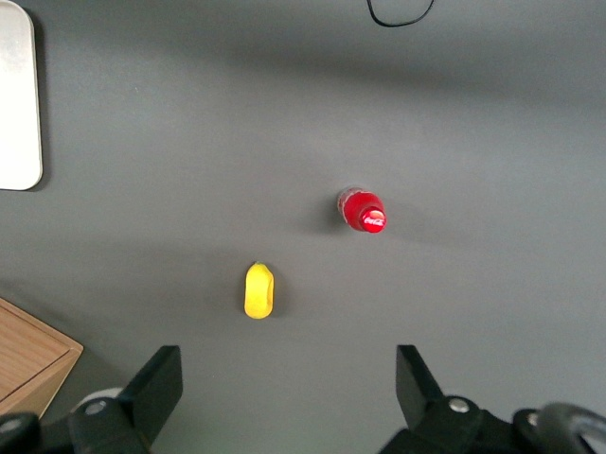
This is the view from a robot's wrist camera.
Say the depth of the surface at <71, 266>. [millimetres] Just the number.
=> 598
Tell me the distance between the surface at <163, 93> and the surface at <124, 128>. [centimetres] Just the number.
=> 7.8
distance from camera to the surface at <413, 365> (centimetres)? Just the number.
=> 12.5
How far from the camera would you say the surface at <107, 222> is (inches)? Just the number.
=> 23.1
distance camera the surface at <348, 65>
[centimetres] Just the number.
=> 55.7
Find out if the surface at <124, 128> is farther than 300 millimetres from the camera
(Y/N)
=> Y.
